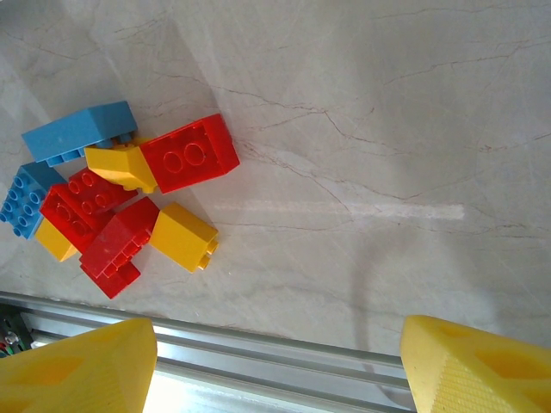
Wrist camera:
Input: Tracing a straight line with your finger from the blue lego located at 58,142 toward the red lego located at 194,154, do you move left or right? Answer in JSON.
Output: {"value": "right"}
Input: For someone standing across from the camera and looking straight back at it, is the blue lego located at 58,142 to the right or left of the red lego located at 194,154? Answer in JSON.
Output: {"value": "right"}
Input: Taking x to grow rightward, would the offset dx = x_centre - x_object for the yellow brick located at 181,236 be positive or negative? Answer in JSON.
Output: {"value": "positive"}
